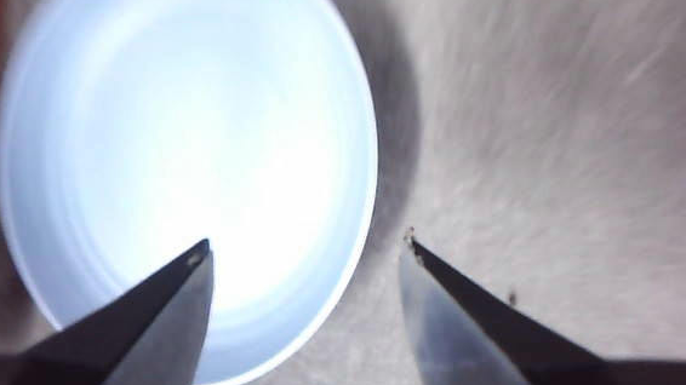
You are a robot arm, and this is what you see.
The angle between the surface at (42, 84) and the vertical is 29°.
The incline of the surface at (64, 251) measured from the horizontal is 58°.
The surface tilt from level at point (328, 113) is 1°.
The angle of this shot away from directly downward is 21°.
